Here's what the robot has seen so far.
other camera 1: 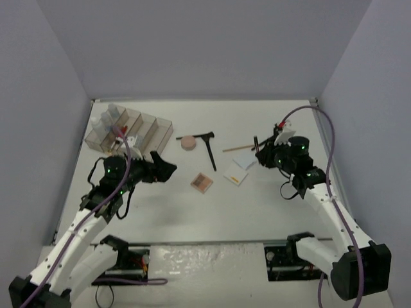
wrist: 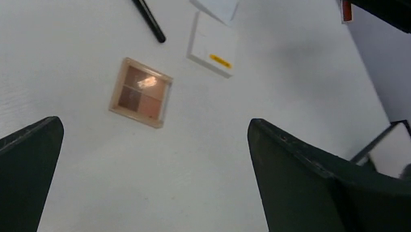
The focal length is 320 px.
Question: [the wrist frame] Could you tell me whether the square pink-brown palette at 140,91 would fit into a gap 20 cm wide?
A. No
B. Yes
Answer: B.

